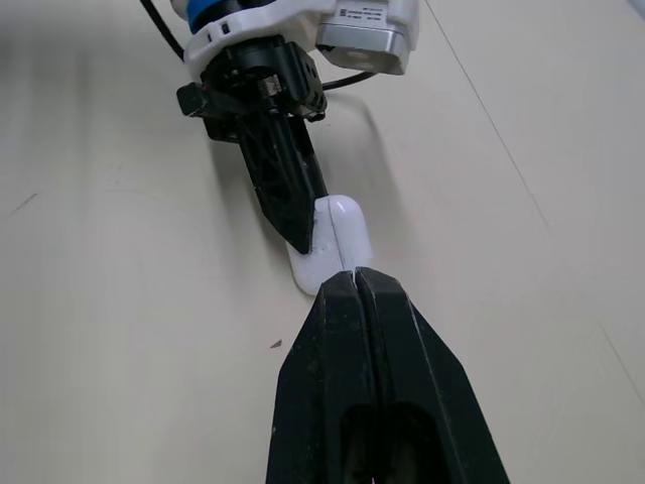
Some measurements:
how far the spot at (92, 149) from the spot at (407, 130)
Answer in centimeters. It's about 22.1 centimeters.
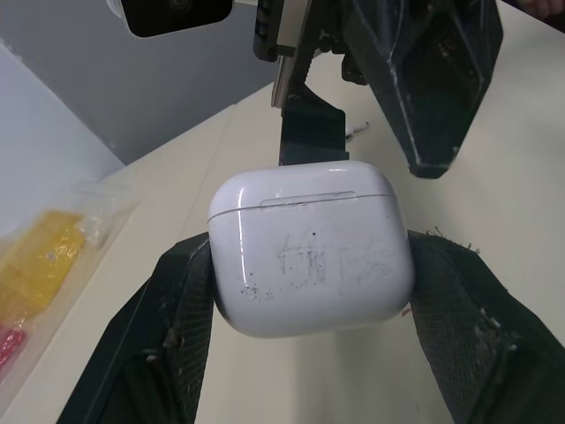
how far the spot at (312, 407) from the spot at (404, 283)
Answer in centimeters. It's about 11.4 centimeters.
